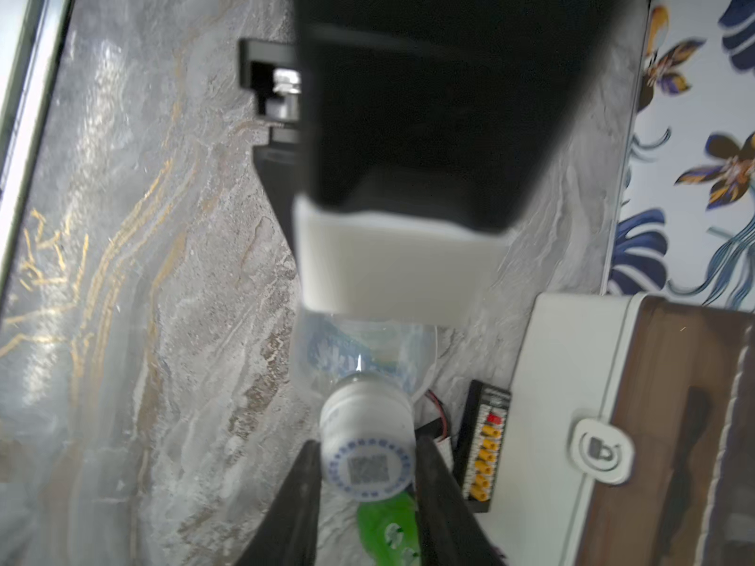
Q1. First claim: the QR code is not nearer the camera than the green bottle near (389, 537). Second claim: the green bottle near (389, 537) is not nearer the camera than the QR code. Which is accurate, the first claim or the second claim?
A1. the second claim

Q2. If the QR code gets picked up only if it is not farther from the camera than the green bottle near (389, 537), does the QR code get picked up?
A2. yes

